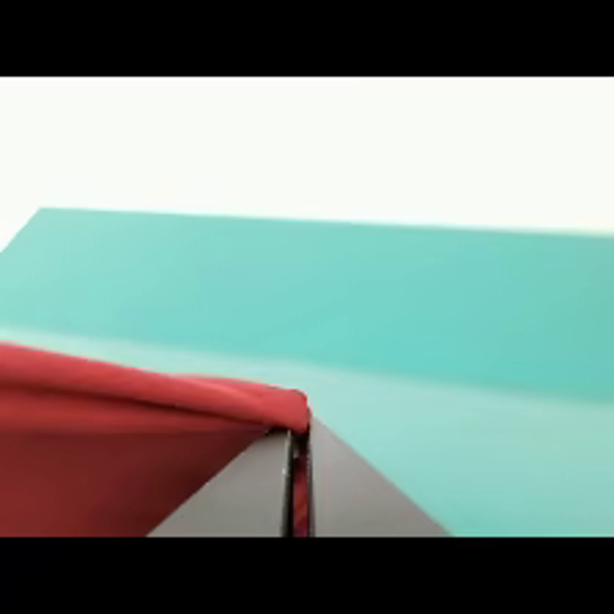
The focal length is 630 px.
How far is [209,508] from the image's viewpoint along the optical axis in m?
0.11

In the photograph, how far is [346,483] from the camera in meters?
0.12

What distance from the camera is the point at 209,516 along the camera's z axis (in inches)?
4.32

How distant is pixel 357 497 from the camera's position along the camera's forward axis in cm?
11.9

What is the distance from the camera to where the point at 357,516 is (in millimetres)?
112

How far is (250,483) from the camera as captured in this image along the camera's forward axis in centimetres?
12.4

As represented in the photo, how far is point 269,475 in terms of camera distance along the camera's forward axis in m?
0.13

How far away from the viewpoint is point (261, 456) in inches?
5.49

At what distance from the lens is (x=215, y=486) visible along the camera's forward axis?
4.82 inches
